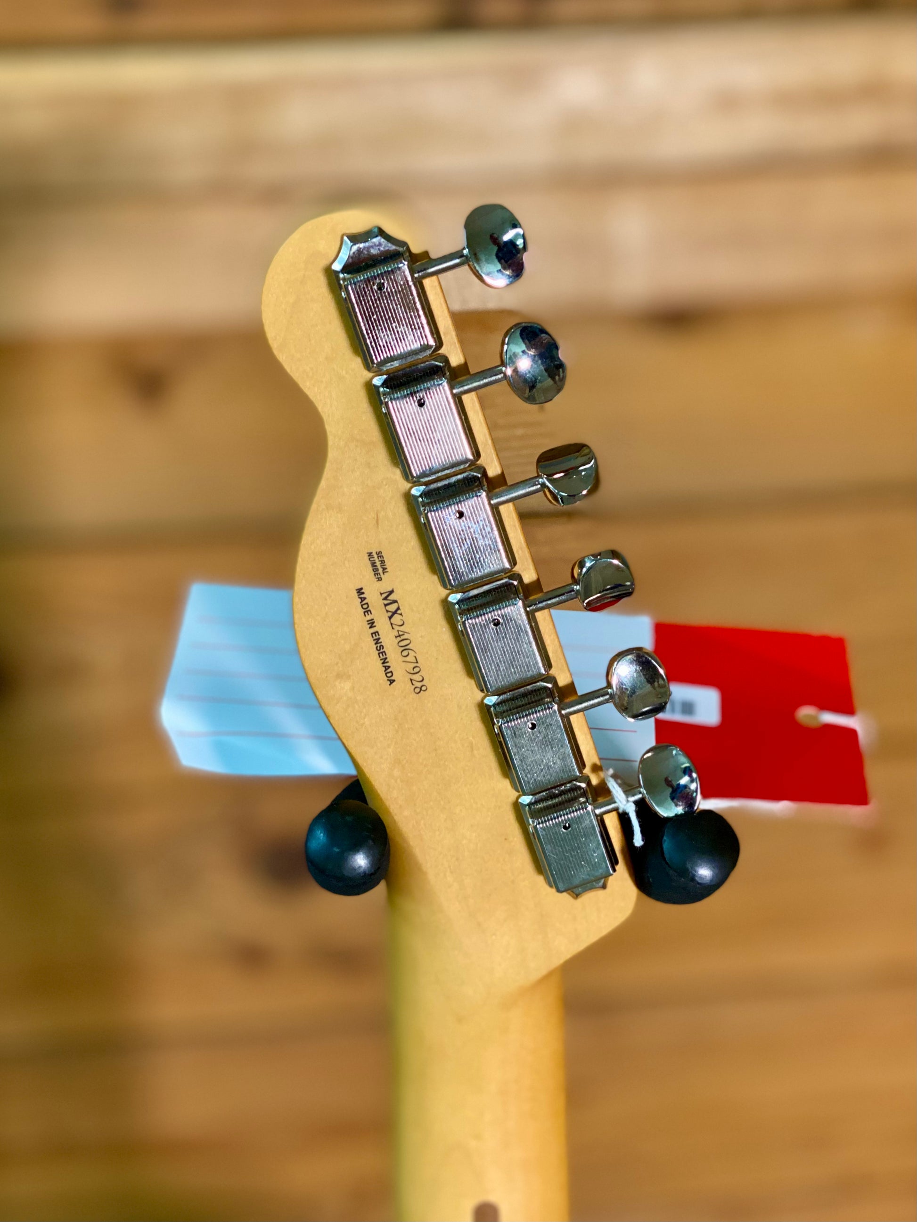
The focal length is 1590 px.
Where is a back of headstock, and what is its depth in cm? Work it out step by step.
Pixel: (417, 634)
Opposite edges: (295, 237), (515, 982)
Size in pixels = √((515 - 295)² + (982 - 237)²) = 777 px
Physical size ≈ 16.7 cm
Distance from the camera = focal length · physical size / size in pixels = 1590 · 16.7 / 777 = 34.2 cm
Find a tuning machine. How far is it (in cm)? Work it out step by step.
Pixel: (400, 285)
Opposite edges: (351, 319), (520, 226)
Size in pixels = √((520 - 351)² + (319 - 226)²) = 193 px
Physical size ≈ 3.9 cm
Distance from the camera = focal length · physical size / size in pixels = 1590 · 3.9 / 193 = 32.1 cm
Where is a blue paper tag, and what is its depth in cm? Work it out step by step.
Pixel: (278, 700)
Opposite edges: (167, 689), (652, 722)
Size in pixels = √((652 - 167)² + (722 - 689)²) = 486 px
Physical size ≈ 12.4 cm
Distance from the camera = focal length · physical size / size in pixels = 1590 · 12.4 / 486 = 40.6 cm
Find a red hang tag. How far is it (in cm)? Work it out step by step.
Pixel: (763, 714)
Opposite edges: (656, 638), (868, 797)
Size in pixels = √((868 - 656)² + (797 - 638)²) = 265 px
Physical size ≈ 6.6 cm
Distance from the camera = focal length · physical size / size in pixels = 1590 · 6.6 / 265 = 39.6 cm
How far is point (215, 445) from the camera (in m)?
0.498
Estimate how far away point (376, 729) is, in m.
0.342
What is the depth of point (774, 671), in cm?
40.2
